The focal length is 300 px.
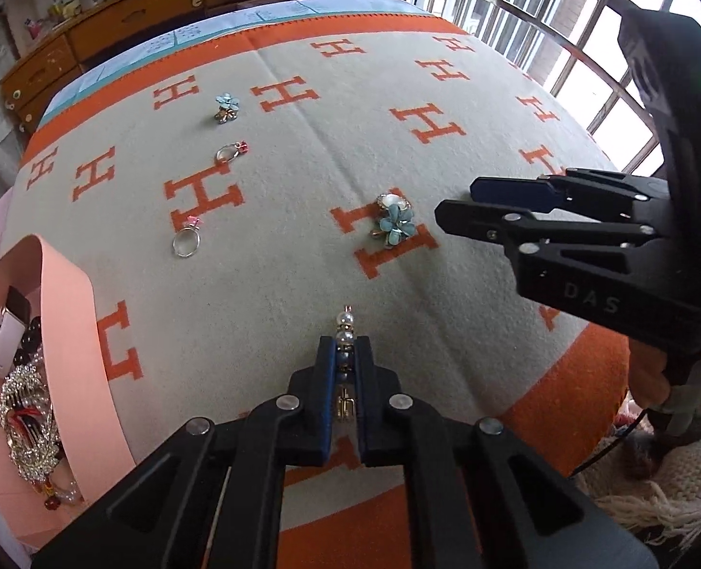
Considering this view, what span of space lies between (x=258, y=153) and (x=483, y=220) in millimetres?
142

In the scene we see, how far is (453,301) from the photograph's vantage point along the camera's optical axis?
0.148 m

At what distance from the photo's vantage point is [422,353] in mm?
137

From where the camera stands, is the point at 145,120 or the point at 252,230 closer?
the point at 252,230

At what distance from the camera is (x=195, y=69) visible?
21.1 centimetres

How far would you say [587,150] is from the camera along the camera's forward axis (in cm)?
22.6

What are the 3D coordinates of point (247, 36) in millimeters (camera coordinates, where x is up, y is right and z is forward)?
(299, -125, 244)

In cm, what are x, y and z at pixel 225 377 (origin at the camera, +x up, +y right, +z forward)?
(-4.5, -5.8, 12.4)

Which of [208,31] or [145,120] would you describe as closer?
[145,120]

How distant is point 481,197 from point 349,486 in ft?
0.573

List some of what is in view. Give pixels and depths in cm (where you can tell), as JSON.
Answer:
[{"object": "pearl hairpin", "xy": [345, 329], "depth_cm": 13.3}, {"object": "blanket", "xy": [305, 165], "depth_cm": 17.1}, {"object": "pink box", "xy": [73, 308]}]

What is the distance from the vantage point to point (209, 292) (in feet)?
0.450

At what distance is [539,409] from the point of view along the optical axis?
13.0cm

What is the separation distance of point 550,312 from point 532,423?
0.069 metres

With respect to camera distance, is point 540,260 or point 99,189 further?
point 99,189

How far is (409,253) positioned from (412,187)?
46 millimetres

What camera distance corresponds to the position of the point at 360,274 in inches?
5.85

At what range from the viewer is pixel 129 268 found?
136 mm
